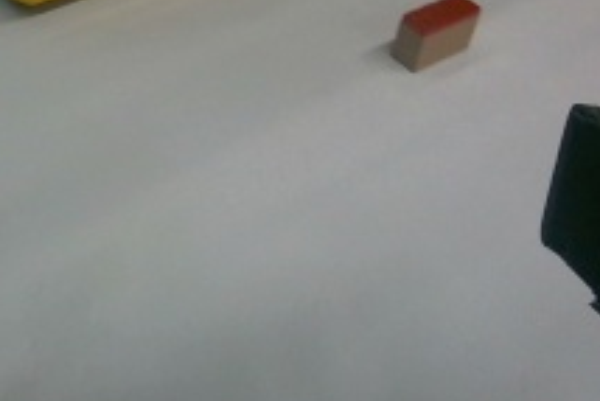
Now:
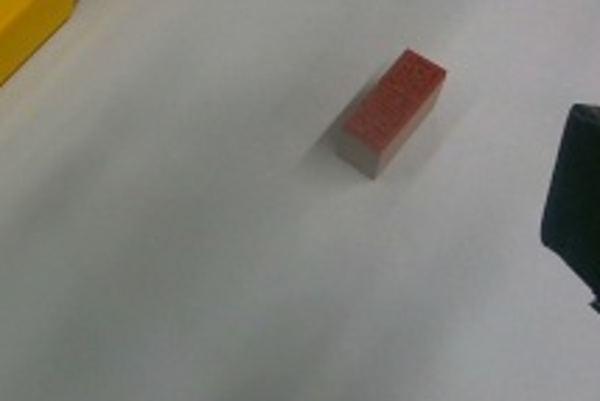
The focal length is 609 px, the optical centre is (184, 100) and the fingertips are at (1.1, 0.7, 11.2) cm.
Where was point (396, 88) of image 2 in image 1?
[444, 7]
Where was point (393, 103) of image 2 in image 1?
[441, 12]
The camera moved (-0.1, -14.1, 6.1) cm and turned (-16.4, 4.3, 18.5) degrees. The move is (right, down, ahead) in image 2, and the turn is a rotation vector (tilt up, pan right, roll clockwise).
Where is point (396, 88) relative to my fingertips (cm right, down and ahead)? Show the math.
Same point in image 1: (444, 7)
Lens distortion: small
With the camera's turn undone = (444, 7) rotated by (16.4, -4.3, -18.5) degrees = (342, -257)
Shift in y = -257 - 88 = -345 px
Pixels from centre = -257 - 100 = -357 px
Depth = (focal length * move down - pixels from centre * move ahead) / shift = (609 * (-14.1) - (-357) * 6.1) / (-345) = (-8586.9 - (-2177.7)) / (-345) = -6409.2 / (-345) = 18.6 cm
Right of the camera = (x - centre x) * depth / focal length = (396 - 184) * 18.6 / 609 = 6.5 cm
Down from the camera = (y - centre y) * depth / focal length = (88 - 100) * 18.6 / 609 = -0.4 cm
From the fingertips = (right, down, depth) - fingertips = (6.5, -0.4, 18.6) - (1.1, 0.7, 11.2) = (5.4, -1.1, 7.4) cm
Between the fingers? no
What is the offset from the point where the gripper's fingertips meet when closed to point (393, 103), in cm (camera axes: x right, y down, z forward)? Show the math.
Same point in image 1: (441, 12)
Lens distortion: small
With the camera's turn undone = (441, 12) rotated by (16.4, -4.3, -18.5) degrees = (340, -250)
Shift in y = -250 - 103 = -353 px
Pixels from centre = -250 - 100 = -350 px
Depth = (focal length * move down - pixels from centre * move ahead) / shift = (609 * (-14.1) - (-350) * 6.1) / (-353) = (-8586.9 - (-2135)) / (-353) = -6451.9 / (-353) = 18.3 cm
Right of the camera = (x - centre x) * depth / focal length = (393 - 184) * 18.3 / 609 = 6.3 cm
Down from the camera = (y - centre y) * depth / focal length = (103 - 100) * 18.3 / 609 = 0.1 cm
From the fingertips = (right, down, depth) - fingertips = (6.3, 0.1, 18.3) - (1.1, 0.7, 11.2) = (5.2, -0.6, 7.1) cm
Between the fingers? no
